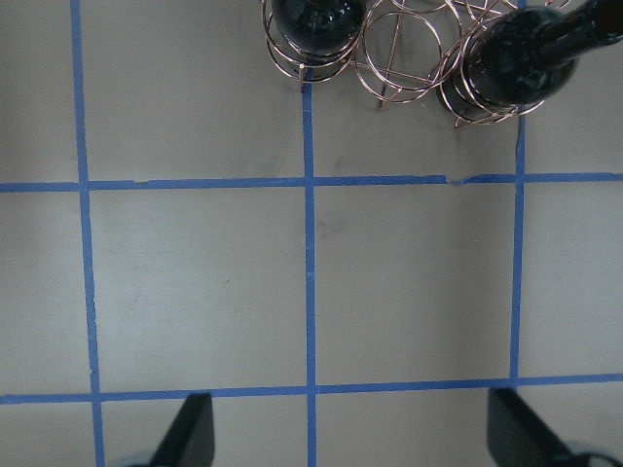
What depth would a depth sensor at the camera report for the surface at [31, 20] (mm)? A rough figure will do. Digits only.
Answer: 466
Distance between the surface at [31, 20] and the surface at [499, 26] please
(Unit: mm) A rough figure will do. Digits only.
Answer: 459
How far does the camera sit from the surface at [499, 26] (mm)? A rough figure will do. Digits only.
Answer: 337
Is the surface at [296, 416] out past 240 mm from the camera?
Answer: Yes.
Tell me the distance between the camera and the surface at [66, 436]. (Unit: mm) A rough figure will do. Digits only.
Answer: 511
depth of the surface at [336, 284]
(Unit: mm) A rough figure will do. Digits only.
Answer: 507
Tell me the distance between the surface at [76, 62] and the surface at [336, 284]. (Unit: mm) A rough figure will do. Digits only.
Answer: 365
